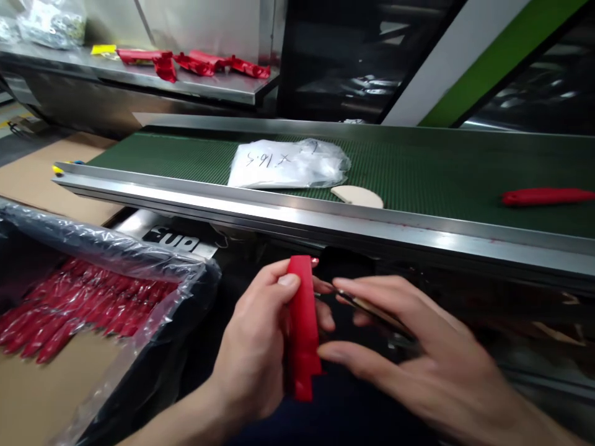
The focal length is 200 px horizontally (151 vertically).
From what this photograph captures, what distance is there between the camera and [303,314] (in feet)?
0.497

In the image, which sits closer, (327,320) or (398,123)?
(327,320)

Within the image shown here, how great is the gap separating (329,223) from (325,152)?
21.3 cm

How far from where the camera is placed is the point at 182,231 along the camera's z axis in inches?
22.00

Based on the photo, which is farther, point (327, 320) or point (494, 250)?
point (494, 250)

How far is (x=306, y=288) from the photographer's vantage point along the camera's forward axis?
15.9 centimetres

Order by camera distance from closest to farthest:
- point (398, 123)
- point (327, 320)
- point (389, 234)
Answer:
point (327, 320) < point (389, 234) < point (398, 123)

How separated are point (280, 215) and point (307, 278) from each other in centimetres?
19.8

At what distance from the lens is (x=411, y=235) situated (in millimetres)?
323

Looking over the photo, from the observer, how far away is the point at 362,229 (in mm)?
324

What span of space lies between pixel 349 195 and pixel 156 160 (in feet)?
1.539

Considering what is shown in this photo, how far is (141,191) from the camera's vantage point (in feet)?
1.215

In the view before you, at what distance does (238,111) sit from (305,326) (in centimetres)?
66.9

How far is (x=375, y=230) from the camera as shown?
0.323 m

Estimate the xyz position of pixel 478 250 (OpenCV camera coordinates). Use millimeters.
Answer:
(255, 53, 325)

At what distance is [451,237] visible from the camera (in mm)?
324

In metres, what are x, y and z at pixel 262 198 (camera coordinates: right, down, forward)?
(-0.063, -0.059, 0.348)

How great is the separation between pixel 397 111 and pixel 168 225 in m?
0.730

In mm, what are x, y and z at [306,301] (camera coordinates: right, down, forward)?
(6, 81, 155)

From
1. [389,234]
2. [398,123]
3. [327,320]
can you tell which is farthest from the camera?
[398,123]

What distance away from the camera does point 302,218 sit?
0.335 m

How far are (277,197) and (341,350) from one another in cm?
28.1
